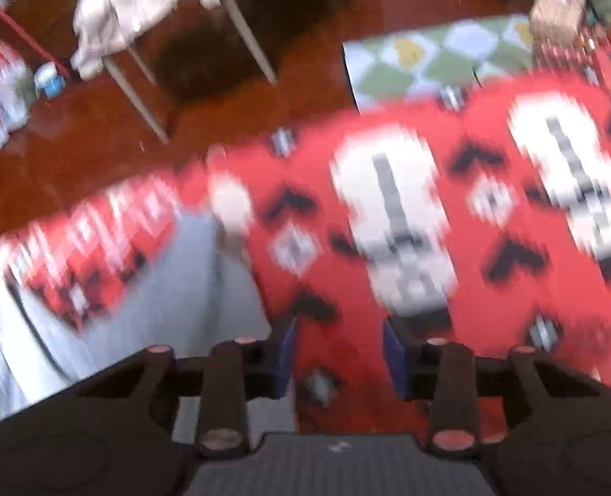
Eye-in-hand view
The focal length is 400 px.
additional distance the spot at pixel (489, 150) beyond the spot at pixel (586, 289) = 5.0 cm
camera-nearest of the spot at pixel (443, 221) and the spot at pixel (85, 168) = The spot at pixel (443, 221)
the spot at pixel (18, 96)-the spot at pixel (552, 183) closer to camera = The spot at pixel (552, 183)
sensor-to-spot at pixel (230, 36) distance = 118.7 cm
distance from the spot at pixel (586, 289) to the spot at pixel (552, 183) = 7.2 cm
